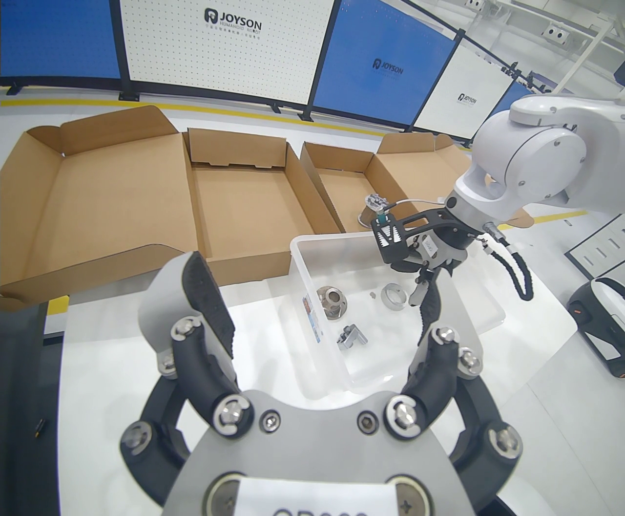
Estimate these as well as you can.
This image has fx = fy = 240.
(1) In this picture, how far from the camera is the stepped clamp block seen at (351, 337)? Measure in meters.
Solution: 0.348 meters.
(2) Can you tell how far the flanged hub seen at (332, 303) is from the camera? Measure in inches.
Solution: 14.5 inches.
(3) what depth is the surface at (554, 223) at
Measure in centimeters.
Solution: 194.2 centimeters.
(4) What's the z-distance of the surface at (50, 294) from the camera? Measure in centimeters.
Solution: 24.4 centimeters.
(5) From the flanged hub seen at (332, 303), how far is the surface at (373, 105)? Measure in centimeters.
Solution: 229.3 centimeters.
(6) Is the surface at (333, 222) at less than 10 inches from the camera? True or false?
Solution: False.
